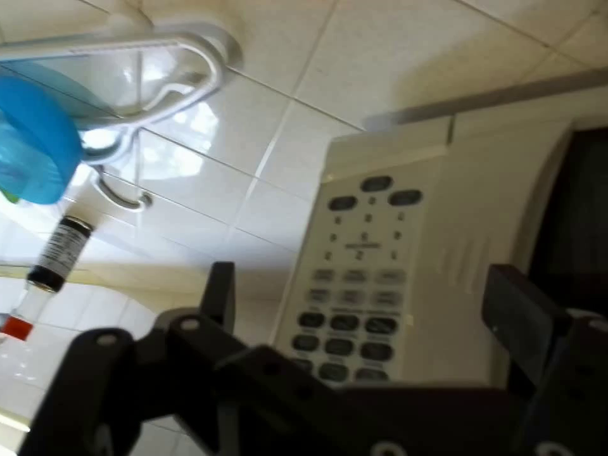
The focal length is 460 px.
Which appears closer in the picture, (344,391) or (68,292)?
(344,391)

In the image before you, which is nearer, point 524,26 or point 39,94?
point 524,26

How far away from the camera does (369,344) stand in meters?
0.211

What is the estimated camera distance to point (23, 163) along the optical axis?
380mm

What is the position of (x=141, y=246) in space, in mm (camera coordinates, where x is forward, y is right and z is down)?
(630, -225, 26)

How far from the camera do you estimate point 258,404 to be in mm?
84

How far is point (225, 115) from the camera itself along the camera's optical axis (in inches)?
13.69

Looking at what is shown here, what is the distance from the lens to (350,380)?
20.5cm

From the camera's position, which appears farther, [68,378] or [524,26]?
[524,26]

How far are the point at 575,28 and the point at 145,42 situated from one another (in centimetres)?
23.8

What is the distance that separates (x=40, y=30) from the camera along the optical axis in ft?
1.046

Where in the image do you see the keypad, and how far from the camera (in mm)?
(358, 278), 234 mm

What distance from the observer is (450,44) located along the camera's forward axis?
254mm

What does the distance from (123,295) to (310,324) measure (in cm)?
67.8

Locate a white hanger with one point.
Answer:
[133,44]

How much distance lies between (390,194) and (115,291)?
715mm

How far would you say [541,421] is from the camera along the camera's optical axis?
0.258 feet

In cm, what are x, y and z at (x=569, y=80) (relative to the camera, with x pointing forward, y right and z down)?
(25.5, 13.9, -7.8)

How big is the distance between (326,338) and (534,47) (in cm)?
17.9
